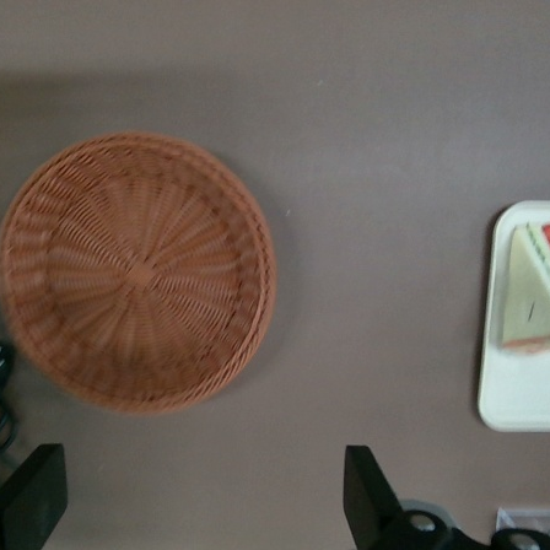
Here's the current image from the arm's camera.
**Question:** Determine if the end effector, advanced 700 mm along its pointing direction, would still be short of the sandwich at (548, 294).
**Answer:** No.

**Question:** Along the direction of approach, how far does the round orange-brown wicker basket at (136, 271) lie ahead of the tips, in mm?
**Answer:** That'd be 378 mm.

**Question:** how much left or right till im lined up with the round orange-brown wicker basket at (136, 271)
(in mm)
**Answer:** Close to 105 mm left.

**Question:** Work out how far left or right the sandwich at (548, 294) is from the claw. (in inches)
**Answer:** Estimate: 12.4 in right.

